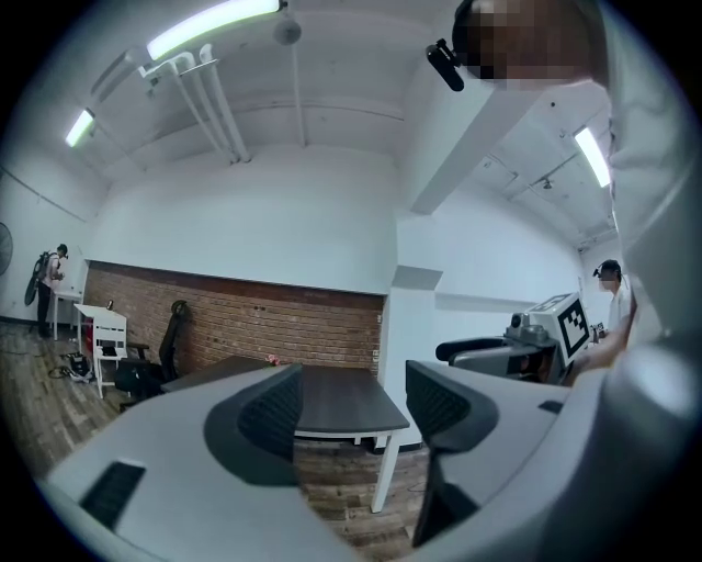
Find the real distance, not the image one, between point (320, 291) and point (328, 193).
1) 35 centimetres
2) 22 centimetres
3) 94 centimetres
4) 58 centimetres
3) 94 centimetres
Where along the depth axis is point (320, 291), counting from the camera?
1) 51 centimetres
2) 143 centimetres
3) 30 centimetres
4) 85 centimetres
2) 143 centimetres
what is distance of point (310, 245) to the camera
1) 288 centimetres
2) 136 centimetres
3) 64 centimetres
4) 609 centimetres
2) 136 centimetres
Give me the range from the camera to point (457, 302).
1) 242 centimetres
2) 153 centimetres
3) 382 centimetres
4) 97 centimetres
2) 153 centimetres
